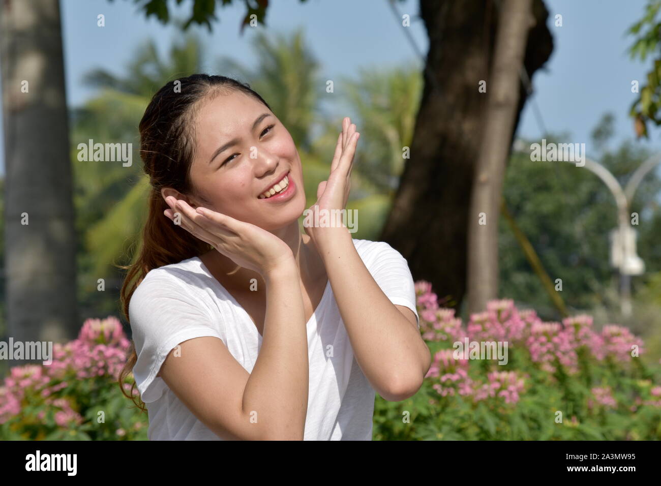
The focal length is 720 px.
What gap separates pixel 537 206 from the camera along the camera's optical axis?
4088cm

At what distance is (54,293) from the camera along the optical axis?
4.34 metres

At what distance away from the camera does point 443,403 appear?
128 inches

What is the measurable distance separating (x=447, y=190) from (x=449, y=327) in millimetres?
1998

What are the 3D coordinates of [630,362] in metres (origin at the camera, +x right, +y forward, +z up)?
(1.60, 3.85, -0.64)

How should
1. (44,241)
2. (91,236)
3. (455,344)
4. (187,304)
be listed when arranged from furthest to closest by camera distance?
(91,236) → (44,241) → (455,344) → (187,304)

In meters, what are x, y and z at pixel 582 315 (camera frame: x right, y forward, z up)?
(1.31, 3.74, -0.38)

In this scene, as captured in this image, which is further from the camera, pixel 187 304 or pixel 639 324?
pixel 639 324

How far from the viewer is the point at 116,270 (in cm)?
295

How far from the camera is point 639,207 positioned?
42.5 m

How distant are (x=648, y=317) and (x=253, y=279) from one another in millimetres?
10982

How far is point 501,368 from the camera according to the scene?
3760 mm

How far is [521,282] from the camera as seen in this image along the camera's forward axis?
38.9m

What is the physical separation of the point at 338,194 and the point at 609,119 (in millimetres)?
45955

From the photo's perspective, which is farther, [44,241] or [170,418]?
[44,241]

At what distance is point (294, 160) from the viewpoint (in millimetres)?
1960

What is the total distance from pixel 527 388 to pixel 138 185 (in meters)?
2.02

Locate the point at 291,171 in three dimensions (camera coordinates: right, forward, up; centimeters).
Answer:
(-10, 193, 19)

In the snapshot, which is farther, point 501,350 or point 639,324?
point 639,324

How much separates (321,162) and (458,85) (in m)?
21.2

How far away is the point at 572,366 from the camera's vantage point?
3.66 metres

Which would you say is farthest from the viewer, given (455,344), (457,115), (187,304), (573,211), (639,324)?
(573,211)
